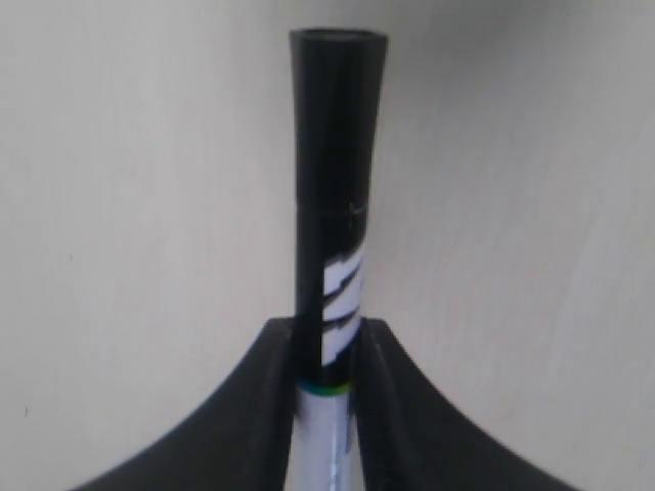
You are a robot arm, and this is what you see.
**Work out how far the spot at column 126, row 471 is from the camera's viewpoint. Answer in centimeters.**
about 6.1cm

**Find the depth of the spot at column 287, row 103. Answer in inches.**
about 5.3in

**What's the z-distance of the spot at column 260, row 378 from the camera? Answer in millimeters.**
about 87mm

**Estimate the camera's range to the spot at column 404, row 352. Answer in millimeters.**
about 99mm

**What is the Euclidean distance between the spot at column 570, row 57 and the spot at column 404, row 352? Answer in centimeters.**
about 7.2cm

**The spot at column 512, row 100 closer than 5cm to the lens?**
no

